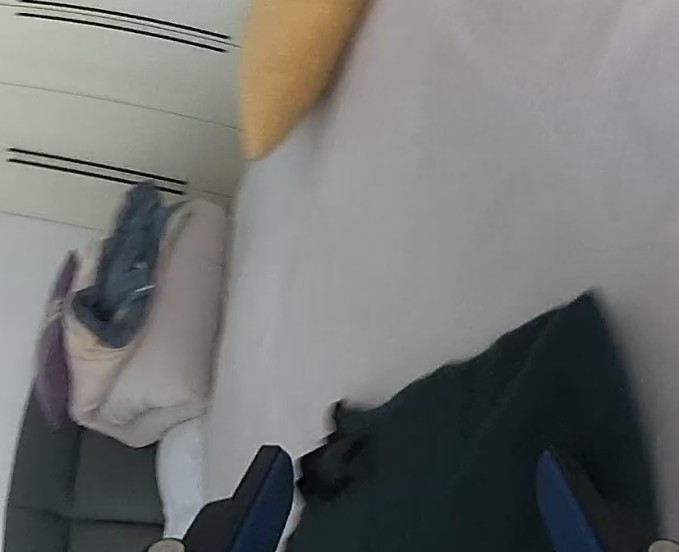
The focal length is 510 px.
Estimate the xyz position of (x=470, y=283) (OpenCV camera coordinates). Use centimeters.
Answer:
(5.9, 0.3, 22.5)

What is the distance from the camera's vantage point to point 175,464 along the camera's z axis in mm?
1288

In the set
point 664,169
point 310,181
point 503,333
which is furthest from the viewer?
point 310,181

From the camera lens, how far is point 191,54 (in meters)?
1.983

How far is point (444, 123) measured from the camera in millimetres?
282

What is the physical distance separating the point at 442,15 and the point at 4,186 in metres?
2.650

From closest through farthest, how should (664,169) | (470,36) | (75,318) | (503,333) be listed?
(664,169) → (503,333) → (470,36) → (75,318)

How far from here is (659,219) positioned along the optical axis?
128 millimetres

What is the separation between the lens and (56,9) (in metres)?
1.710

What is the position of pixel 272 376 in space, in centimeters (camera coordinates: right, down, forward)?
(-8.2, 11.8, 59.1)

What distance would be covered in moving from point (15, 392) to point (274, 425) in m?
1.795

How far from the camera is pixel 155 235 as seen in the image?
1.343 meters

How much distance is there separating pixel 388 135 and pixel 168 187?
2209 mm

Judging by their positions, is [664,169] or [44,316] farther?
[44,316]

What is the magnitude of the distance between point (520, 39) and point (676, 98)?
112 mm

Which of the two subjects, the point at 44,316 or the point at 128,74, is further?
the point at 128,74

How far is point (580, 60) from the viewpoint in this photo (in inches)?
6.76

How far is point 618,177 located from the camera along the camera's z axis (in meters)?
0.147

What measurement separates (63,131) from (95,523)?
1.717 m

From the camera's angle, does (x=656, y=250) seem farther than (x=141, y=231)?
No

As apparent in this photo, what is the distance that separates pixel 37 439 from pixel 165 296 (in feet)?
2.729

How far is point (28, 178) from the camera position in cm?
220.1

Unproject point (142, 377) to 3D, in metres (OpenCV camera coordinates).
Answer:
(-0.508, 0.246, 1.201)
